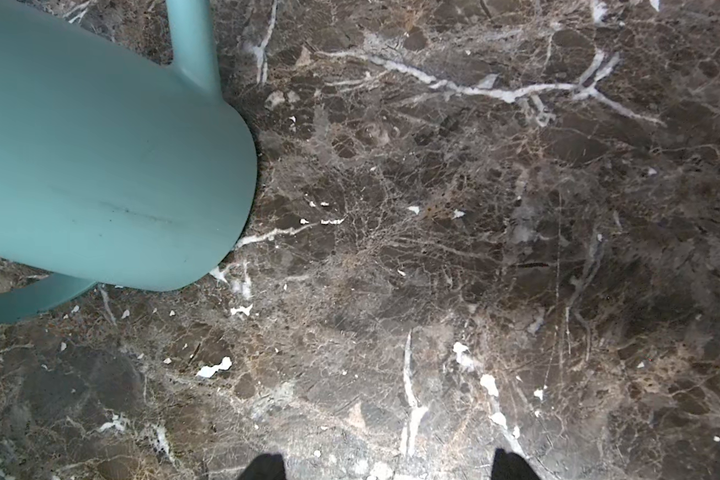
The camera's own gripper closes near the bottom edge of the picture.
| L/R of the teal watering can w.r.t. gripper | left |
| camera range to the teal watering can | 17.4 cm |
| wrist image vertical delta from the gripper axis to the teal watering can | up 4.9 cm |
